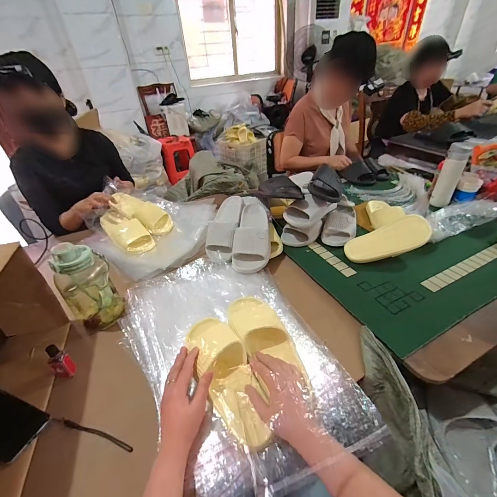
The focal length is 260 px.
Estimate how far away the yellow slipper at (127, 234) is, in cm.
91.4
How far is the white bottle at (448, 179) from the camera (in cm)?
97.5
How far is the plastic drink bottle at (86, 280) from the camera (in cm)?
60.1
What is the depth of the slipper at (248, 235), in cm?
79.2
